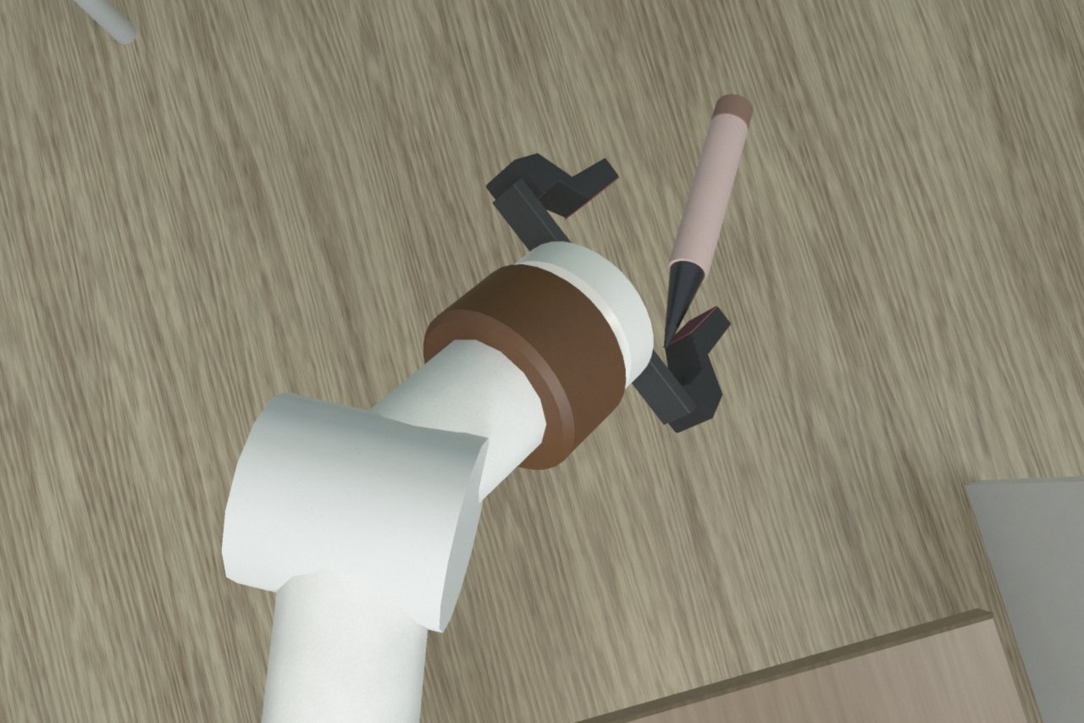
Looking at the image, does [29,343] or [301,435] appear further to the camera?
[29,343]

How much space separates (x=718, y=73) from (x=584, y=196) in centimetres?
95.0

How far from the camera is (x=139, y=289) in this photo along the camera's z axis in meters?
1.37

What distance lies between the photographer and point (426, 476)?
0.36m

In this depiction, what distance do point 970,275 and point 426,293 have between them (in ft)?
2.07

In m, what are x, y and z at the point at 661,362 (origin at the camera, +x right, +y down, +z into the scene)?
(0.049, 0.001, 0.471)

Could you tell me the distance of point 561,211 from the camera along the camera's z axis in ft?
1.61

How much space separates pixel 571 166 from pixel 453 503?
3.421ft

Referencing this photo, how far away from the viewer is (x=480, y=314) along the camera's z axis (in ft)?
1.36

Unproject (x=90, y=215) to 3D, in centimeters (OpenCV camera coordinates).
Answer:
(-54.4, -17.6, 138.6)

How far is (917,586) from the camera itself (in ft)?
4.22

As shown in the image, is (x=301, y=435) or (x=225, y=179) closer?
(x=301, y=435)

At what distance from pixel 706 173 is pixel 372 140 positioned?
35.96 inches

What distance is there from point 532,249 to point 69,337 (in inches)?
41.54

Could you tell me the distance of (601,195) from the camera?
1.36 meters

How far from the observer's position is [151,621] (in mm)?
1326

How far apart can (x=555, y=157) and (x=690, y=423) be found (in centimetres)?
92.3

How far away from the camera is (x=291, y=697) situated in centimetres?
35.7

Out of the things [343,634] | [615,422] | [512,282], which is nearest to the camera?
[343,634]

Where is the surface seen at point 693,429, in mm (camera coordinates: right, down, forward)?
(173, 78, 1320)

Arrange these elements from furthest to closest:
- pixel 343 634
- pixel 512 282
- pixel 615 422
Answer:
pixel 615 422
pixel 512 282
pixel 343 634

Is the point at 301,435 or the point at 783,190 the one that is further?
the point at 783,190

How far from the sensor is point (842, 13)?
1.37m
